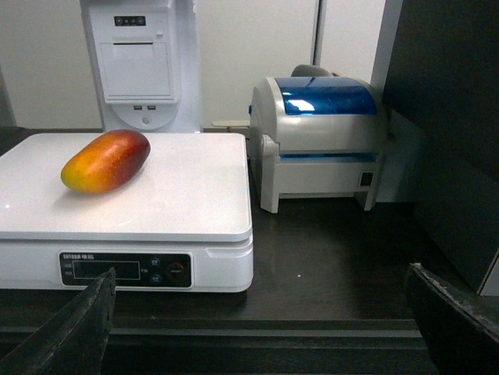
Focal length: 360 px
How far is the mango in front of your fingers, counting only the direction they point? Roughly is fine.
11 inches
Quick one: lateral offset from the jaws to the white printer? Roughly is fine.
Right 4 inches
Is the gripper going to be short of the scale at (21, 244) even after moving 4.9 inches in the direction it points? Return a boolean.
True
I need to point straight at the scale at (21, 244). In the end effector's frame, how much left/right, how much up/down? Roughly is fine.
Left 8 inches and down 6 inches
